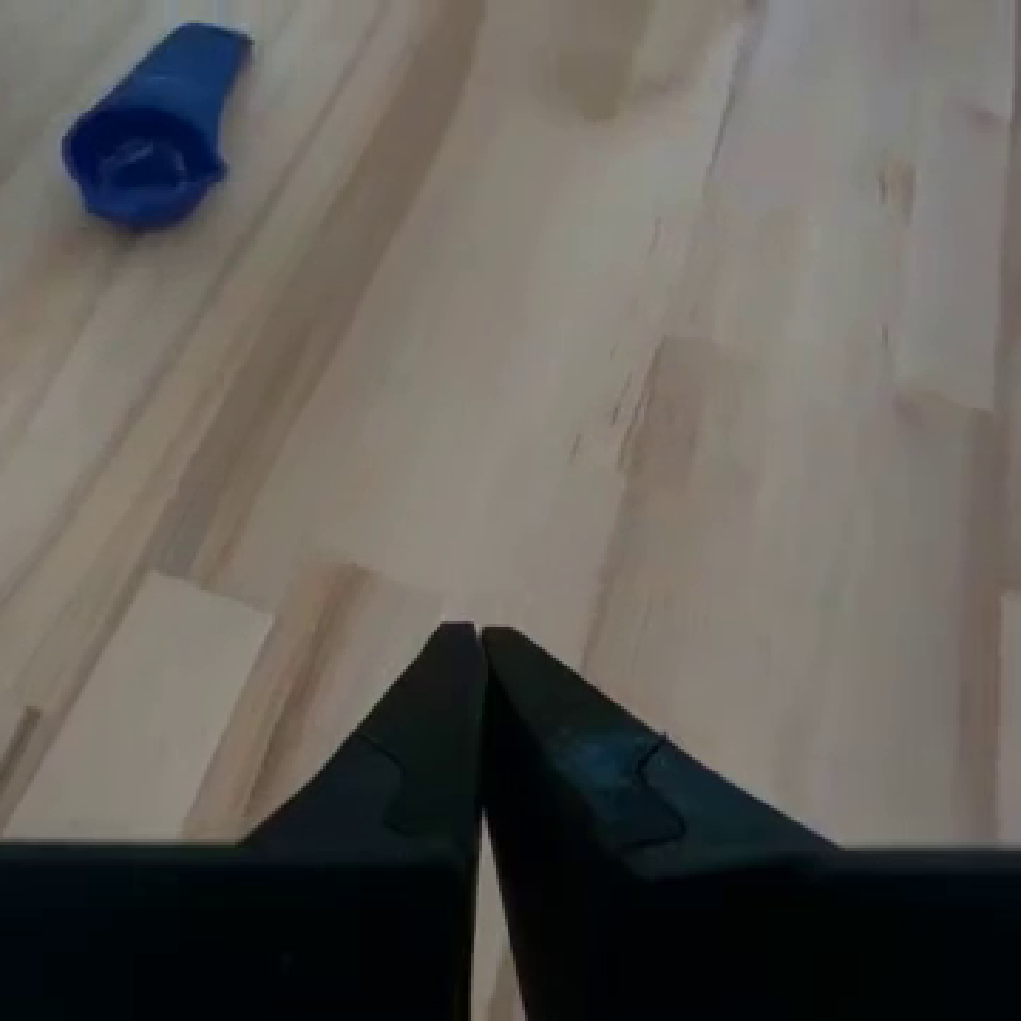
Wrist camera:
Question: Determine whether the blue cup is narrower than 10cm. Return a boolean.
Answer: true

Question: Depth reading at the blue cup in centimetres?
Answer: about 34.1cm

